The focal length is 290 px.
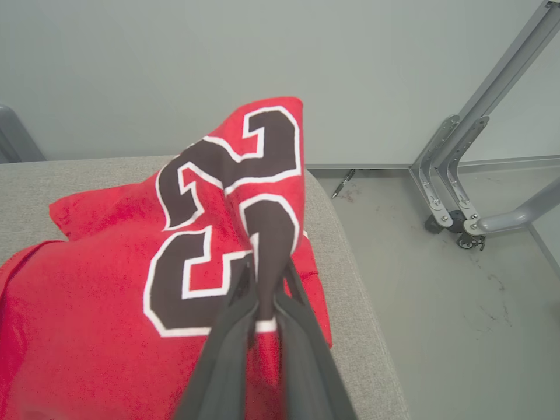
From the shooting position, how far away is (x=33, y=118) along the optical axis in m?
0.531

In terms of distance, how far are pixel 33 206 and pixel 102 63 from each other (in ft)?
1.126

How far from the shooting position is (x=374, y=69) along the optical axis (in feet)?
1.919

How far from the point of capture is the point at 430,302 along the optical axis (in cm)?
66.7

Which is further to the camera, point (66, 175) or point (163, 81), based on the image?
point (163, 81)

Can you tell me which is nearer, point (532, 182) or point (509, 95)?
point (509, 95)

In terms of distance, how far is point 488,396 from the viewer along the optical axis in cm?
56.6

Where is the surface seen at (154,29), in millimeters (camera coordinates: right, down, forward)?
(-198, -285, 460)

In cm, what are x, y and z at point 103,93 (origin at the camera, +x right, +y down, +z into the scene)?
(-32.4, -21.5, 52.2)

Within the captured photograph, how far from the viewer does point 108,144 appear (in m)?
0.616

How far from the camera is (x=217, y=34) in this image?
48.5cm

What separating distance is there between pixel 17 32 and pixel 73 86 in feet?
0.339

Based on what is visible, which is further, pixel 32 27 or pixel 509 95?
pixel 509 95

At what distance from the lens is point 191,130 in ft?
2.059

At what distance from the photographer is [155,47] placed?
18.96 inches

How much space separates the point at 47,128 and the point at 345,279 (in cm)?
64.4

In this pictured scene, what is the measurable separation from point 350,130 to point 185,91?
375 millimetres
